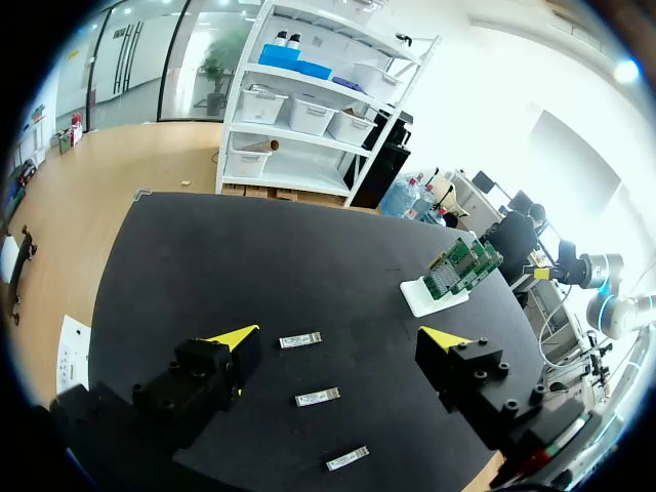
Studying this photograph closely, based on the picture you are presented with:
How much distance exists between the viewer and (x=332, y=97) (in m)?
1.508

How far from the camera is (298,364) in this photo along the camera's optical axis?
24.2 centimetres

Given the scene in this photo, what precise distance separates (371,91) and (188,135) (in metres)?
2.044

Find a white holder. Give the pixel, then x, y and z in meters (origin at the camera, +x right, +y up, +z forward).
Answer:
(431, 299), at (0.198, -0.105, 0.423)

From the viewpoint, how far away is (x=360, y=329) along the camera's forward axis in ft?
1.036

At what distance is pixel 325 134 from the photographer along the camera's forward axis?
1429mm

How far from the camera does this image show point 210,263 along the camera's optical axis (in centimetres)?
27.7

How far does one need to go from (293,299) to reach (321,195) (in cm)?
170.2

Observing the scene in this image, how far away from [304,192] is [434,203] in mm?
1408

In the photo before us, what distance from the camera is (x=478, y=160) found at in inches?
101.75

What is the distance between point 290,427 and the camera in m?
0.180

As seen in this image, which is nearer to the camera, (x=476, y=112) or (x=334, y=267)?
(x=334, y=267)

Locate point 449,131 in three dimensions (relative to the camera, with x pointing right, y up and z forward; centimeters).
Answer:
(137.5, 146.9, 211.2)

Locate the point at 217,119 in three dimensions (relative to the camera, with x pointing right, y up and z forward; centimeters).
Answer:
(-175.7, 191.9, 236.1)

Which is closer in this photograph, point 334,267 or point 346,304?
point 346,304

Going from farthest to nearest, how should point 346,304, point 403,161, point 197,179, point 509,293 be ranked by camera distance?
point 403,161 > point 197,179 > point 509,293 > point 346,304

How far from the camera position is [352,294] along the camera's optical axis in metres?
0.358

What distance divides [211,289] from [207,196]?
0.206 meters
